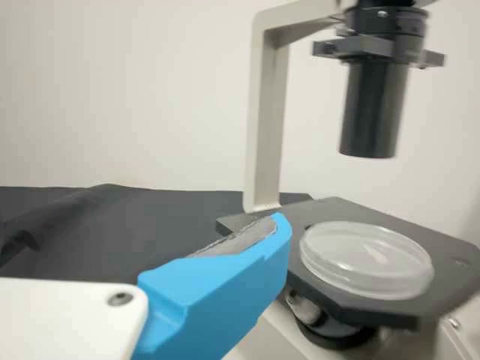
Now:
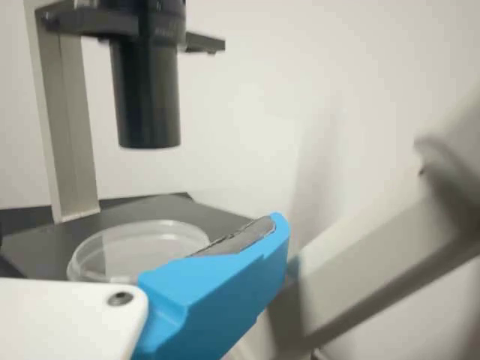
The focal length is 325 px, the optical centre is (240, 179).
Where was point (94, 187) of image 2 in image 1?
[278, 183]
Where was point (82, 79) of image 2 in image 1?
[284, 89]
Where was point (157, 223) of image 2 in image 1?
[360, 223]
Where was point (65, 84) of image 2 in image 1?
[272, 94]
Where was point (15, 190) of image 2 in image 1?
[166, 176]
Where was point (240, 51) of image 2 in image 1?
hidden
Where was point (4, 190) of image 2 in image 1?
[158, 176]
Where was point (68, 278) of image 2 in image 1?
[304, 259]
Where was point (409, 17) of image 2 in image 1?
out of view
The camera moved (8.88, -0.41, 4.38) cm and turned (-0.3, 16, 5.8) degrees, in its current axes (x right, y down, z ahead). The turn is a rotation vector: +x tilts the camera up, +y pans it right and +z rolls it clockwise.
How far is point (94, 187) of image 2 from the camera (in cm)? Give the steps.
Match in image 1: (278, 183)
Lens distortion: small
Without the rotation = (278, 183) rotated by (0.3, -16, -5.8) degrees = (187, 182)
Disparity in x = 187 − 94 = 93 px
Pixels from centre = 187 − 240 = -53 px
Depth = (focal length × move right − pixels from centre × move ahead) ÷ disparity = (325 × 8.88 − (-53) × 4.38) ÷ 93 = (2886 − (-232.14)) ÷ 93 = 3118.14 ÷ 93 = 33.5 cm
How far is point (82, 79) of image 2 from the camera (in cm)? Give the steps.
Match in image 1: (284, 89)
Lens distortion: small
Without the rotation = (284, 89) rotated by (0.3, -16, -5.8) degrees = (183, 87)
Disparity in x = 183 − 82 = 101 px
Pixels from centre = 183 − 240 = -57 px
Depth = (focal length × move right − pixels from centre × move ahead) ÷ disparity = (325 × 8.88 − (-57) × 4.38) ÷ 101 = (2886 − (-249.66)) ÷ 101 = 3135.66 ÷ 101 = 31.0 cm
